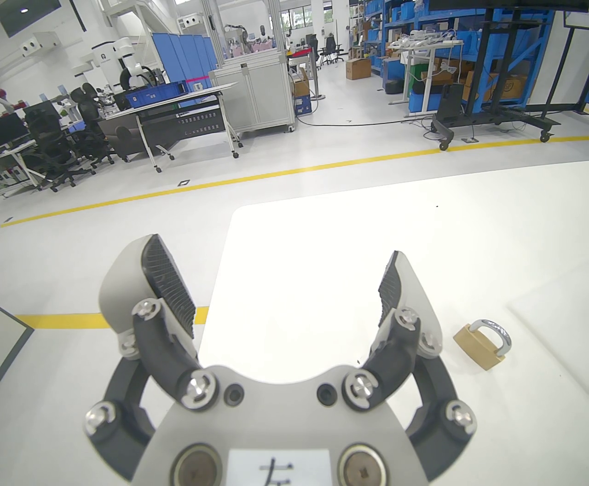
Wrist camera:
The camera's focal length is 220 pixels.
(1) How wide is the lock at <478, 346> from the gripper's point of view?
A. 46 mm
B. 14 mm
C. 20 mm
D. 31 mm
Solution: A.
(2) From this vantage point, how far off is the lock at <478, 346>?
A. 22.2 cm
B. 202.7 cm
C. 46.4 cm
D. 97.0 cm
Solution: A.
